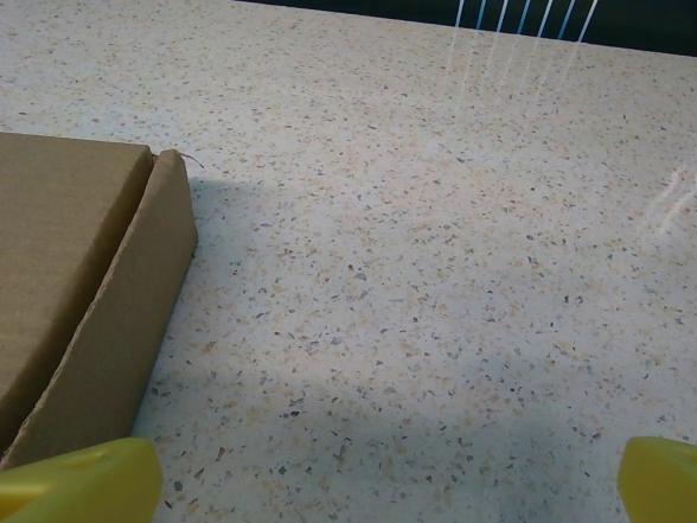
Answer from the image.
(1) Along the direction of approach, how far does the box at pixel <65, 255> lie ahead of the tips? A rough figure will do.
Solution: 6 cm.
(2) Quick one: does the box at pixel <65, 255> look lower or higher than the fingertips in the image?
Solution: Higher.
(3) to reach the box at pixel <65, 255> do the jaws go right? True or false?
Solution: False.
